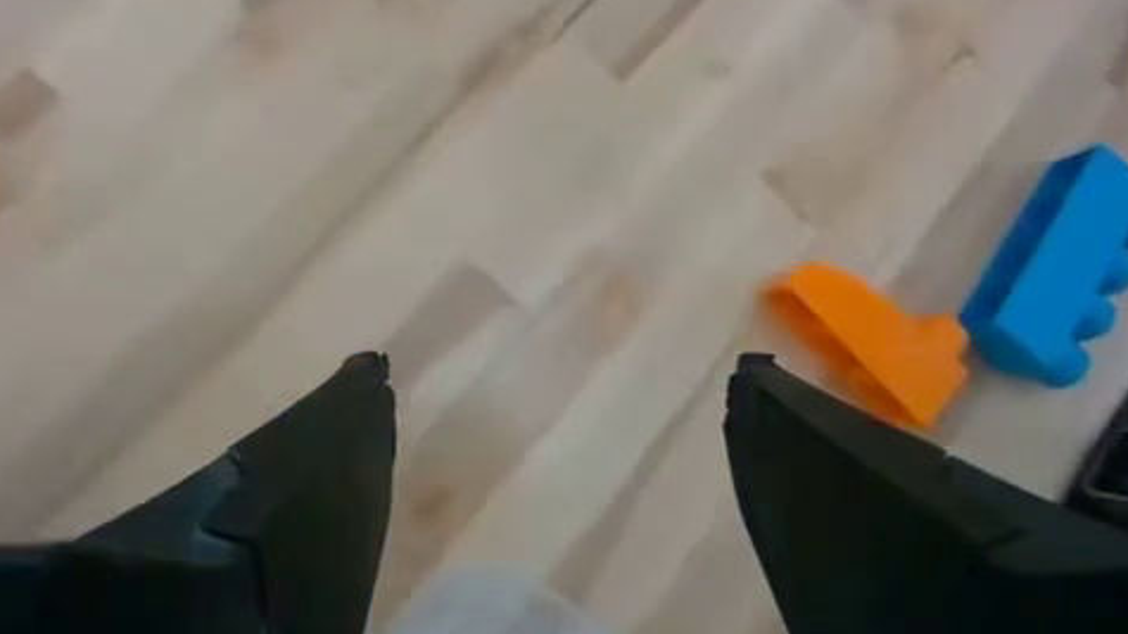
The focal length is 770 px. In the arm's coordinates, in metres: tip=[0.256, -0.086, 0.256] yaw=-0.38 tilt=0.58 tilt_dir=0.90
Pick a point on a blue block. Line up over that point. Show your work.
Blue block: at (1065, 262)
Where the gripper would land: (413, 408)
Error right in the picture: about 0.333 m
Error up in the picture: about 0.073 m
Picture right, in the arm's axes = (cos(yaw), sin(yaw)) = (cos(-0.38), sin(-0.38)) = (0.929, -0.371)
Picture up, in the arm's axes = (-sin(yaw), cos(yaw)) = (0.371, 0.929)
Move = error right * picture right + error up * picture up = 0.333 * (0.929, -0.371) + 0.073 * (0.371, 0.929) = (0.336, -0.056) m
Target = tip + move = (0.256, -0.086) + (0.336, -0.056) = (0.592, -0.142) m
Length of the move = sqrt(0.336^2 + (-0.056)^2) = 0.341 m
Lined up before the move (within 0.02 m)? 0.341 >= 0.02, so no
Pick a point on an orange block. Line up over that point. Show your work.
Orange block: at (891, 352)
Where the gripper would land: (413, 408)
Error right in the picture: about 0.227 m
Error up in the picture: about 0.025 m
Picture right, in the arm's axes = (cos(yaw), sin(yaw)) = (cos(-0.38), sin(-0.38)) = (0.929, -0.371)
Picture up, in the arm's axes = (-sin(yaw), cos(yaw)) = (0.371, 0.929)
Move = error right * picture right + error up * picture up = 0.227 * (0.929, -0.371) + 0.025 * (0.371, 0.929) = (0.220, -0.061) m
Target = tip + move = (0.256, -0.086) + (0.220, -0.061) = (0.476, -0.147) m
Length of the move = sqrt(0.220^2 + (-0.061)^2) = 0.228 m
Lined up before the move (within 0.02 m)? 0.228 >= 0.02, so no
